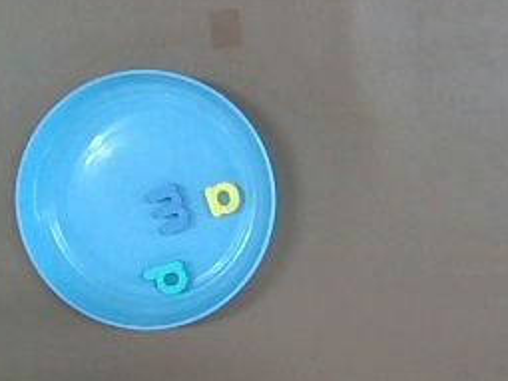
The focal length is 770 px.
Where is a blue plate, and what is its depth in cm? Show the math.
Position in the image: (146, 190)
Opposite edges: (16, 199), (275, 199)
Size in the image = 275 - 16 = 259 px
Actual size: about 19.7 cm
Depth = focal length * actual size / size in the image = 770 * 19.7 / 259 = 58.6 cm
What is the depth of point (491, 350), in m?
0.619
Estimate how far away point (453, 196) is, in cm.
61.5
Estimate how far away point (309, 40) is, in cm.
61.0
